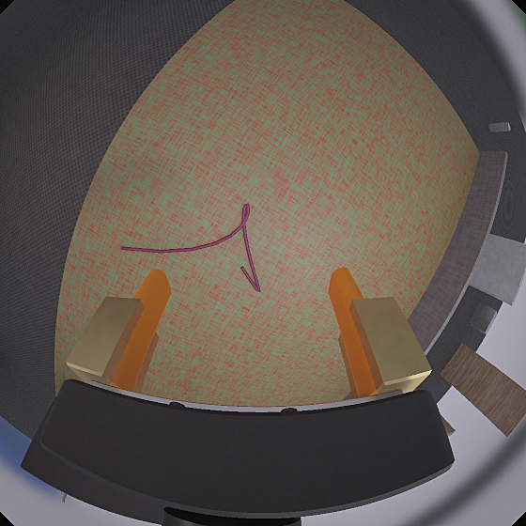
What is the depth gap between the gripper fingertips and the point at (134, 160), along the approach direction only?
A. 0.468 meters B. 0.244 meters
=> B. 0.244 meters
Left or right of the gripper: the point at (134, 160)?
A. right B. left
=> B. left
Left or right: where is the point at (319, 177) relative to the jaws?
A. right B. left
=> A. right
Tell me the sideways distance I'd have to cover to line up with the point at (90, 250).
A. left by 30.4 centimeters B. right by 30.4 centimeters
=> A. left by 30.4 centimeters
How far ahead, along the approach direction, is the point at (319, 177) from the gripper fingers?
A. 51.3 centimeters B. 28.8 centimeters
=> B. 28.8 centimeters
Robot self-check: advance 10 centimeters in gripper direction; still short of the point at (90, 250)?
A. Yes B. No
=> A. Yes
